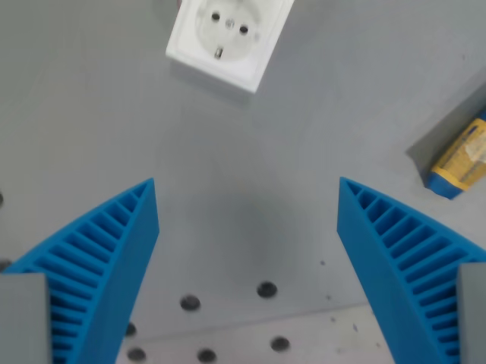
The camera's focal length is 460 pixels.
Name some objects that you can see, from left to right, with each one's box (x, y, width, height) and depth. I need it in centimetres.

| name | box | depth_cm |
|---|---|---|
| white power socket | [166, 0, 127, 93] | 29.3 |
| yellow and blue battery | [428, 112, 58, 87] | 32.8 |

